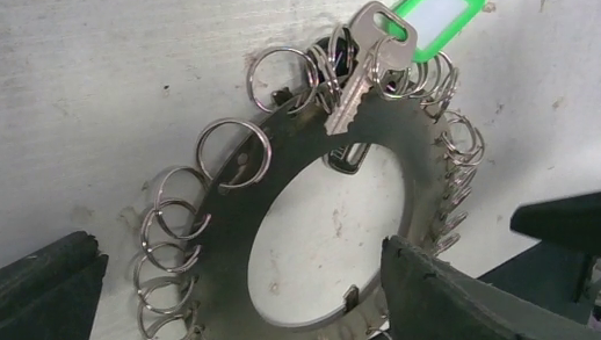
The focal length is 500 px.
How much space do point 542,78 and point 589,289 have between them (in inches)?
9.36

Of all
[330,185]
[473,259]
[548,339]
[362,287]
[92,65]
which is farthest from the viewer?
[473,259]

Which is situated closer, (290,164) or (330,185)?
(290,164)

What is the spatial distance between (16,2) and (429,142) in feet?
0.544

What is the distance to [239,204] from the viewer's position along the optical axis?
17.3 cm

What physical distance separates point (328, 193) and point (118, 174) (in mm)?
88

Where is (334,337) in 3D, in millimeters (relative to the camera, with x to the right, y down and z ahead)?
(15, 77, 232)

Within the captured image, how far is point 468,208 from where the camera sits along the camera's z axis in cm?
27.4

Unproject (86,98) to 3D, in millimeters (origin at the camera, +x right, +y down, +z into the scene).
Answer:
(-58, -20, 132)

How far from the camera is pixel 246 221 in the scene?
0.177 meters

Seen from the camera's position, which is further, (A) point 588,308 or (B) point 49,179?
(A) point 588,308

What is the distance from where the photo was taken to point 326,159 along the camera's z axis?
7.66 inches

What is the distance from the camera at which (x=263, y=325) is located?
203 mm

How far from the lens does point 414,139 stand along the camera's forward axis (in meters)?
0.216

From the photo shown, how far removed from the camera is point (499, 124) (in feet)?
0.865

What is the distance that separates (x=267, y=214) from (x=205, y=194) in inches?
1.21

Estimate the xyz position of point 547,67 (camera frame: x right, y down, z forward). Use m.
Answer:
(0.127, -0.053, 0.274)

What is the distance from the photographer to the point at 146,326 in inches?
6.68

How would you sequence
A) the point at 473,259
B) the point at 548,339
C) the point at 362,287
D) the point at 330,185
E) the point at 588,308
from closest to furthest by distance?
the point at 548,339, the point at 330,185, the point at 362,287, the point at 473,259, the point at 588,308

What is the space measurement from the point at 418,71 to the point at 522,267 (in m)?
0.200

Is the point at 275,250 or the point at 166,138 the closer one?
the point at 166,138

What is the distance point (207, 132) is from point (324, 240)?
0.255ft

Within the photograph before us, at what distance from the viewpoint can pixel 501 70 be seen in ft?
0.816
